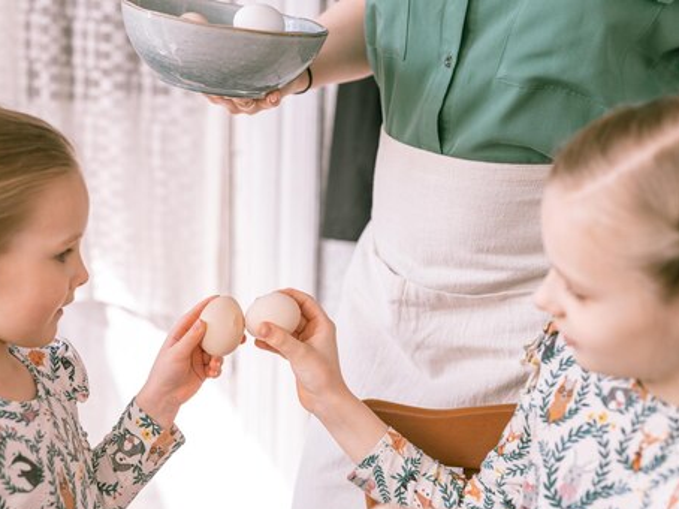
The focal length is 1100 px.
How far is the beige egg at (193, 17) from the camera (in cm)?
140.0
